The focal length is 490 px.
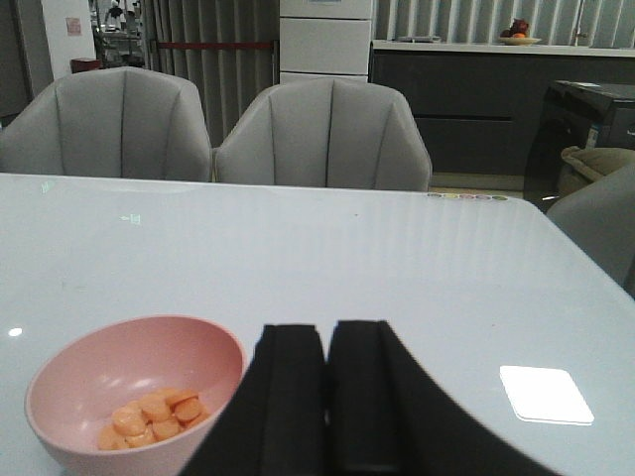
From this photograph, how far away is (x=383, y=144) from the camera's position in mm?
1101

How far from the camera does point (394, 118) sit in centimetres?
108.7

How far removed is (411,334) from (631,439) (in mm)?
184

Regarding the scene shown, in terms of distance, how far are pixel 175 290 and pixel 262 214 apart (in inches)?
9.74

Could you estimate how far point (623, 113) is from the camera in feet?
5.169

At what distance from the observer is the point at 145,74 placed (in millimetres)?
1187

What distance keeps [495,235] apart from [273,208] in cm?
33.6

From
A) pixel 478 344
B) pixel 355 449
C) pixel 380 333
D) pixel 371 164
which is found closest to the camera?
pixel 355 449

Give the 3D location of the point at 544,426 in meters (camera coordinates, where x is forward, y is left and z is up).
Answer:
(0.364, -0.170, -0.148)

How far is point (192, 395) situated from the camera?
1.178 feet

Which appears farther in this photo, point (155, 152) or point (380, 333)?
point (155, 152)

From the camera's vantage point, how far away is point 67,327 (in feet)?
1.517

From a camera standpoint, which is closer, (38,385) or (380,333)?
(380,333)

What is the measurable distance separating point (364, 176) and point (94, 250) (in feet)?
2.167

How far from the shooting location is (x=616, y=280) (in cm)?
73.0

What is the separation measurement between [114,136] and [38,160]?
17.4cm

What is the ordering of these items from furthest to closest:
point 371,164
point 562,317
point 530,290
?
point 371,164 → point 530,290 → point 562,317

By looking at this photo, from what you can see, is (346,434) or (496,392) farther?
(496,392)

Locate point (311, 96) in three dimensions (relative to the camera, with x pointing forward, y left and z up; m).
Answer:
(1.157, 0.008, 0.308)

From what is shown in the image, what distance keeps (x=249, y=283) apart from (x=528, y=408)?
304 millimetres

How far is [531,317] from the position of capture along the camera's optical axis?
0.505 meters

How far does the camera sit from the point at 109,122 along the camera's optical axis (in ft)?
3.877

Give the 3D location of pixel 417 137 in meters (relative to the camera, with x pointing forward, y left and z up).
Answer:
(1.045, -0.219, 0.191)
